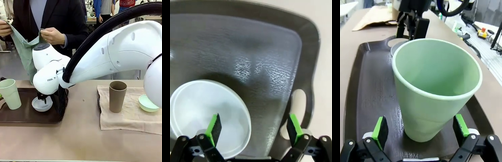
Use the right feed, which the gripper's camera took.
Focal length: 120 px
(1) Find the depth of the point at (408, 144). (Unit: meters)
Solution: 0.205 m.
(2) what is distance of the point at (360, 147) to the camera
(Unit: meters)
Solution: 0.084 m.
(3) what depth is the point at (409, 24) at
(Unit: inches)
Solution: 11.5 in.
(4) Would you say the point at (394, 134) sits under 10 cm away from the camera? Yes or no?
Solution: No.
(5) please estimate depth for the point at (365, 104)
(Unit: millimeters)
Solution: 250 mm.
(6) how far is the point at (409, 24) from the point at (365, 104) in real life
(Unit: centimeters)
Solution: 22.3 cm.
